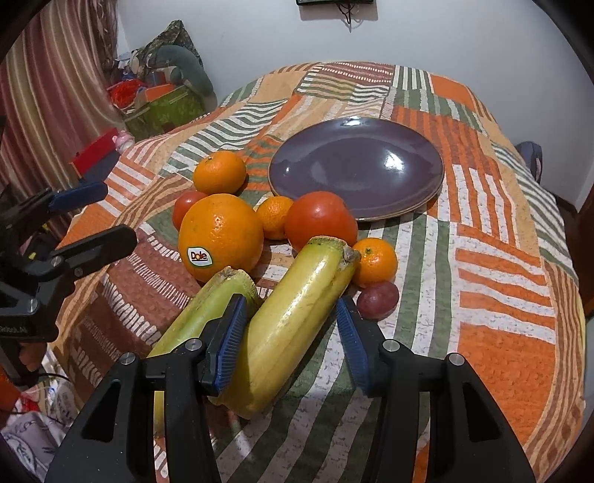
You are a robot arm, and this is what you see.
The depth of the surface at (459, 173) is 200 mm.
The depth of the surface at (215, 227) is 141 mm.
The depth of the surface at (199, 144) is 348 mm.
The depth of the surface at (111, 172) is 308 mm.
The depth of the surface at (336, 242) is 120 mm.
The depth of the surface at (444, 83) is 383 mm.
